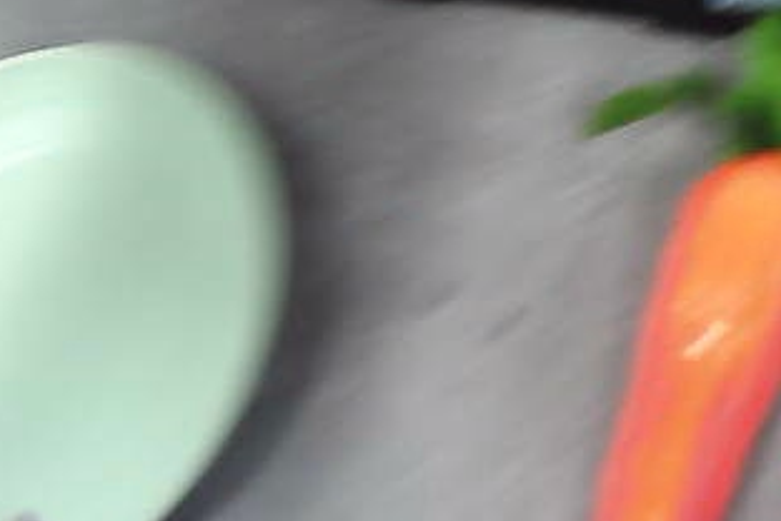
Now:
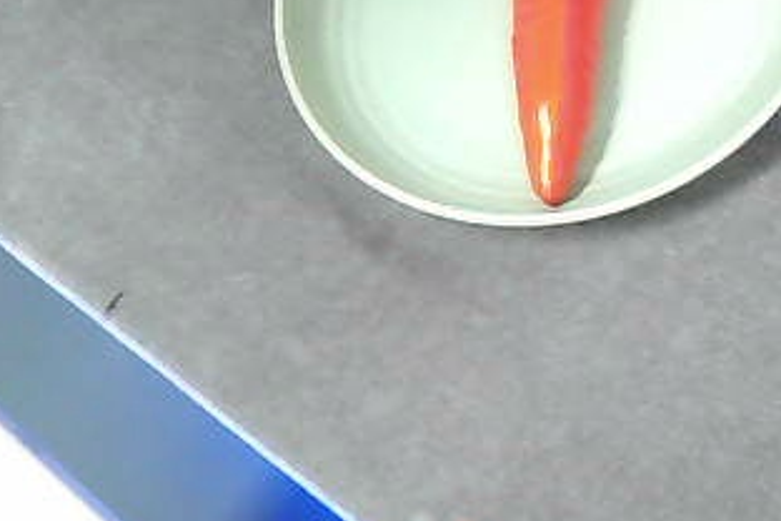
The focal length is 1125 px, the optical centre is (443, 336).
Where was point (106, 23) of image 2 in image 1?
out of view
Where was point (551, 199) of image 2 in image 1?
out of view
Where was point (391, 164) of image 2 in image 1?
out of view
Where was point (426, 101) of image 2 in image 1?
out of view
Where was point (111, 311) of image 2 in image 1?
out of view
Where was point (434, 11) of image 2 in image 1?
out of view
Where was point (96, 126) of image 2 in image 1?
out of view
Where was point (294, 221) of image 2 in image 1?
out of view
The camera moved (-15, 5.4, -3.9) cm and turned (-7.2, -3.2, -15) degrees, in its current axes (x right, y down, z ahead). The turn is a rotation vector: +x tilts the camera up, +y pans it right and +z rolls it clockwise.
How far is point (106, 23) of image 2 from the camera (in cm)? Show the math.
Same point in image 1: out of view, so can't triangulate
Depth by eye ≈ 46.4 cm
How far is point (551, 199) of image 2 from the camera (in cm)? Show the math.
Same point in image 1: out of view, so can't triangulate
Depth by eye ≈ 37.0 cm
